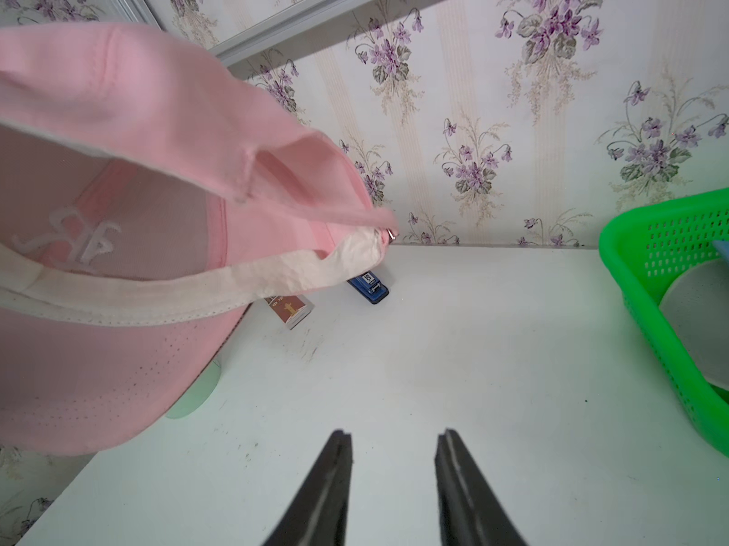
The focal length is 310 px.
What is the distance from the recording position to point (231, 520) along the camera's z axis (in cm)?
37.3

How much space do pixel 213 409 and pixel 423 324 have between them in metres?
0.353

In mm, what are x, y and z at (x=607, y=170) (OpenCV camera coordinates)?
(338, -133, 400)

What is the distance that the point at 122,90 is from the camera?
0.413 feet

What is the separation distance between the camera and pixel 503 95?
1.344ft

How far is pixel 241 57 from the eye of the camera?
0.503 meters

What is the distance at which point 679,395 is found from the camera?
270mm

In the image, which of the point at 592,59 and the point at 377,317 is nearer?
the point at 592,59

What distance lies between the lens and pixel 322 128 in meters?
0.589

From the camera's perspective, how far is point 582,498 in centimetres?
26.1

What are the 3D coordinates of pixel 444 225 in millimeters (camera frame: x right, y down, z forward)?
(158, -86, 585)

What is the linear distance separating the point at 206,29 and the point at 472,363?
679mm

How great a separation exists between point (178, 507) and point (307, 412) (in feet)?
0.615

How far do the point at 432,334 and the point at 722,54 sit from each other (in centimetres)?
43.2

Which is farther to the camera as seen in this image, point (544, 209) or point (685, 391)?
point (544, 209)

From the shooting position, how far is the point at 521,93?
39.7 cm

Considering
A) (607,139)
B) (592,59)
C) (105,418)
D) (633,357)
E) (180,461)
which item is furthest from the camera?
(180,461)

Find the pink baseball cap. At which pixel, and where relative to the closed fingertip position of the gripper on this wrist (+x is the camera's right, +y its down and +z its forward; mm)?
(89, 236), offset (-169, -70, 98)
